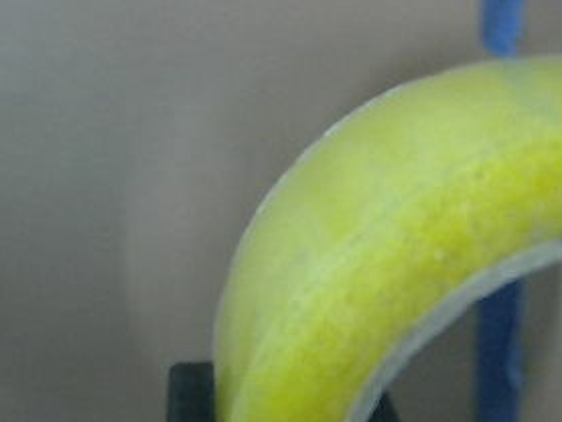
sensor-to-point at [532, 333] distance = 198 mm.
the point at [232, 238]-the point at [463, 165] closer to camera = The point at [463, 165].
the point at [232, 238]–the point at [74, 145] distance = 36 mm.
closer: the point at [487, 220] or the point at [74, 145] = The point at [487, 220].
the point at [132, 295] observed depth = 187 mm.
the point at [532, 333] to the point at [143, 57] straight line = 96 mm.
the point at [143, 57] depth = 175 mm.
